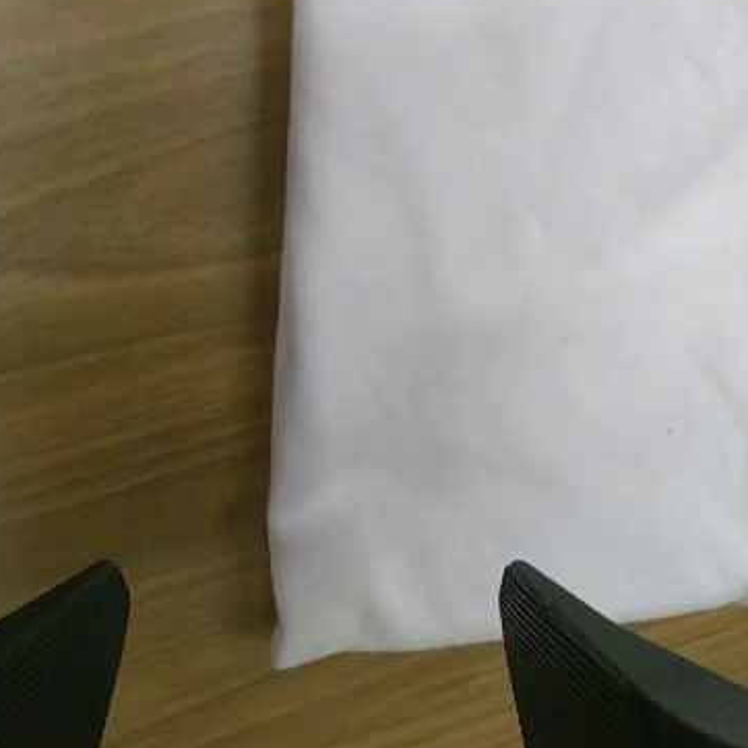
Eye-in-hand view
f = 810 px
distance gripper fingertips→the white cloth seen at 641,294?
10.2 centimeters.
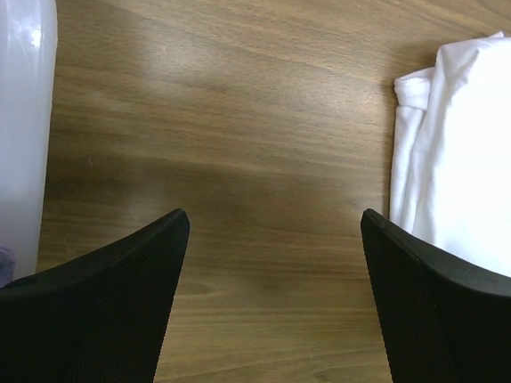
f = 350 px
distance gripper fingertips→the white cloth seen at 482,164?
15.8 centimeters.
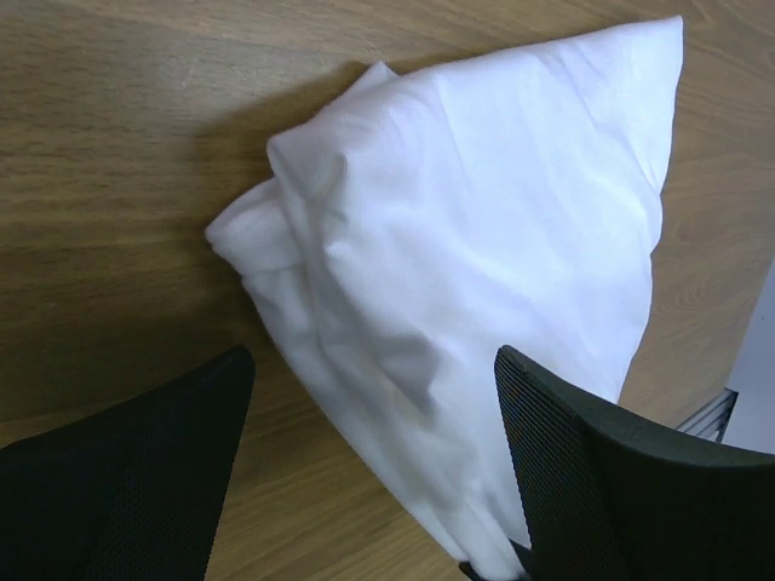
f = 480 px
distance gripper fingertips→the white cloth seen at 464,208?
7.2 centimeters.
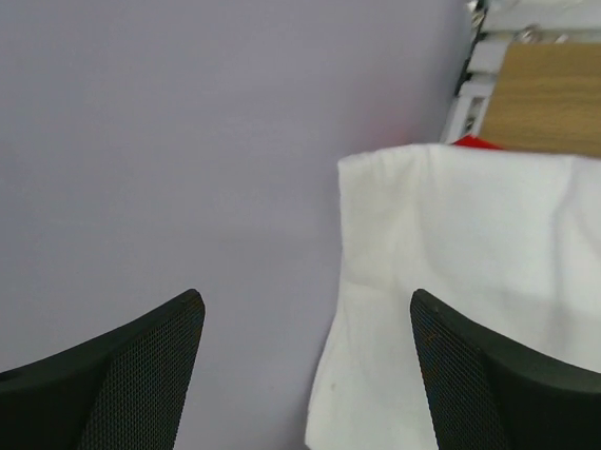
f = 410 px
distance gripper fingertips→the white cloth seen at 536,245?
12.1 centimeters.
